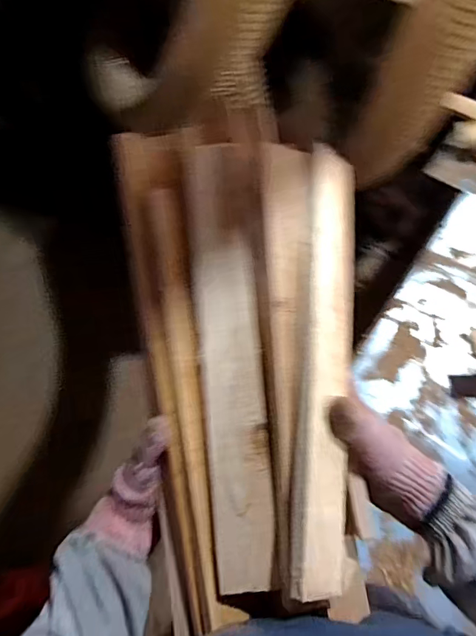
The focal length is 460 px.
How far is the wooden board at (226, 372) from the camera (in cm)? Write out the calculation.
Edge pixels: (212, 147), (251, 593)
Physical span ~ 40.2 cm
Span in pixels = sqrt((251 - 212)**2 + (593 - 147)**2) = 448 px
Distance = focal length * physical span / span in pixels = 460 * 40.2 / 448 = 41.3 cm
